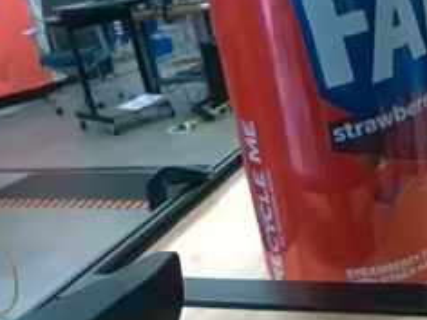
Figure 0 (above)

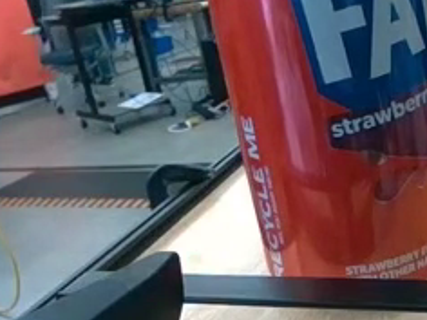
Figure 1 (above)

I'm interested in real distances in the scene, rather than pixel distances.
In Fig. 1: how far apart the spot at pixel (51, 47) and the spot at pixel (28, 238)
9.3 feet.
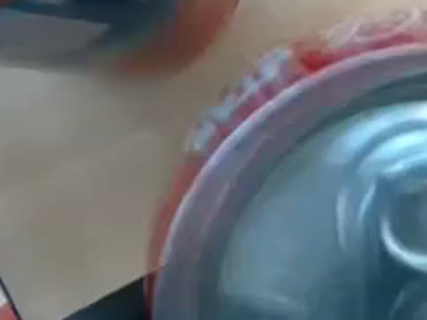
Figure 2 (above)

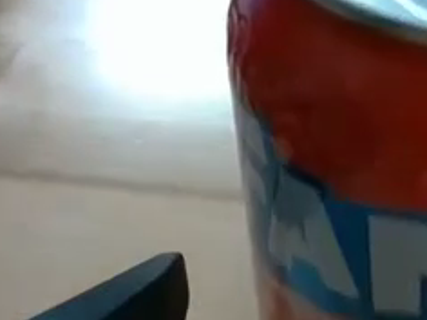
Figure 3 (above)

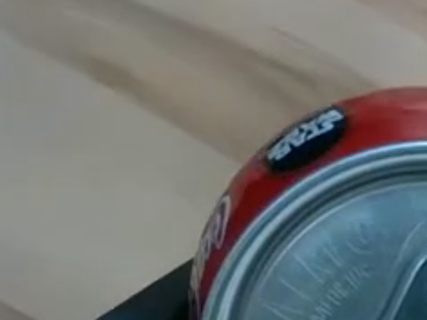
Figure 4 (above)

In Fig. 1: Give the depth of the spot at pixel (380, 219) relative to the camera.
0.6 feet.
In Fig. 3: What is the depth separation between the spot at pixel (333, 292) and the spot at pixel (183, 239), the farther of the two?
0.3 feet.
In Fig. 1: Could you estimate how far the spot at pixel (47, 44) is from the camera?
18.6 feet.
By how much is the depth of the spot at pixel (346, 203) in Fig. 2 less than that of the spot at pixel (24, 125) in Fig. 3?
0.6 feet.
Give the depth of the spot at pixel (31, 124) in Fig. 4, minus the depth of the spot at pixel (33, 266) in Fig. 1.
-8.8 feet.
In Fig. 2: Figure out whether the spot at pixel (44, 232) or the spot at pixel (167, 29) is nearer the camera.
The spot at pixel (167, 29).
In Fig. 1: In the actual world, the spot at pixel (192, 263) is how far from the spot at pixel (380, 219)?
1.3 feet.
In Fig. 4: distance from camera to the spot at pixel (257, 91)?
0.6 feet.
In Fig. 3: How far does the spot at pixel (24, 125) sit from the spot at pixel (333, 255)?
0.6 feet.
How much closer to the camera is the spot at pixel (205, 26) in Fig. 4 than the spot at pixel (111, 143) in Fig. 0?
14.3 feet.
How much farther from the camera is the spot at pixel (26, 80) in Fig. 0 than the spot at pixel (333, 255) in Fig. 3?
19.2 feet.
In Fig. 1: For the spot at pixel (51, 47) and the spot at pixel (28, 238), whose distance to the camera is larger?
The spot at pixel (51, 47).
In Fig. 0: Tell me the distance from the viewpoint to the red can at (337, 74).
0.6 feet.
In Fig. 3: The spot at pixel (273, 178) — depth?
0.3 feet.
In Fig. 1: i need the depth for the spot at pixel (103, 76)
18.7 feet.
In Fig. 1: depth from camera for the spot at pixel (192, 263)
1.8 feet.
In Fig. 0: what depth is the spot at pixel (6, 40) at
19.1 feet.
